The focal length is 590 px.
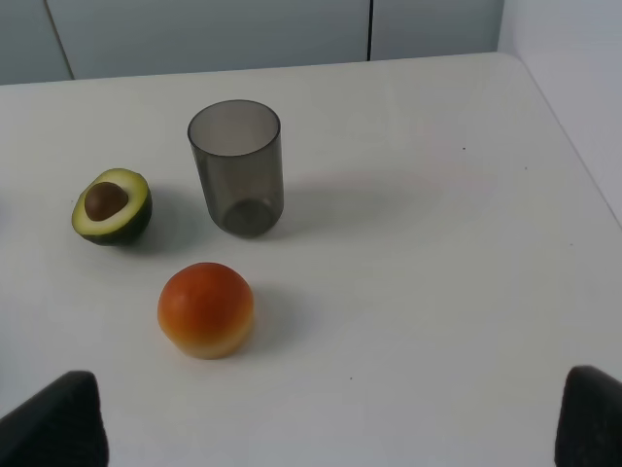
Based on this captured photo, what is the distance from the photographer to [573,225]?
518mm

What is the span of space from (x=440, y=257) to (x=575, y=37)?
0.272 metres

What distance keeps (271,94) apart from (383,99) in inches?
4.91

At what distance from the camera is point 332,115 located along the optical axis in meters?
0.635

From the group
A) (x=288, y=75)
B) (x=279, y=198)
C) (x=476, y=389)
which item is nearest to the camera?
(x=476, y=389)

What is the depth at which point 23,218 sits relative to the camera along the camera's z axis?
531 millimetres

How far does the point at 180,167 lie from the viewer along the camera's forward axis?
0.578 meters

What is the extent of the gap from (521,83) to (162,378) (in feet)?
1.641

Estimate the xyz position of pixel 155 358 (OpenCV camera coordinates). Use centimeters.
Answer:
(-11.5, 8.9, 43.1)

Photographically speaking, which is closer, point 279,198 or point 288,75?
point 279,198

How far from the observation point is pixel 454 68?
69.4cm

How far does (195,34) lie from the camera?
78.5 centimetres

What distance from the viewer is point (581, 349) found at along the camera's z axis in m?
0.434

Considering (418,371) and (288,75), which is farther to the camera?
(288,75)

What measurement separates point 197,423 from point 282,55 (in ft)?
1.819

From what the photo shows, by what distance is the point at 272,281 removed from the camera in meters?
0.478

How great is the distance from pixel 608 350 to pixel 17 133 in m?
0.584

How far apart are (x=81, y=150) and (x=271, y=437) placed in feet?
1.195

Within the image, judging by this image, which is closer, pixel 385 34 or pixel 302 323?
pixel 302 323

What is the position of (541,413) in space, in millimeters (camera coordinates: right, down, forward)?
(153, 120, 400)

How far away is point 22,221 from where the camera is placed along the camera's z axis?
529mm

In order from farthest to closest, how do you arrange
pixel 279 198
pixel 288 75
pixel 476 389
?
1. pixel 288 75
2. pixel 279 198
3. pixel 476 389

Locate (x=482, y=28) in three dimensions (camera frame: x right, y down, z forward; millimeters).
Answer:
(223, -272, 788)
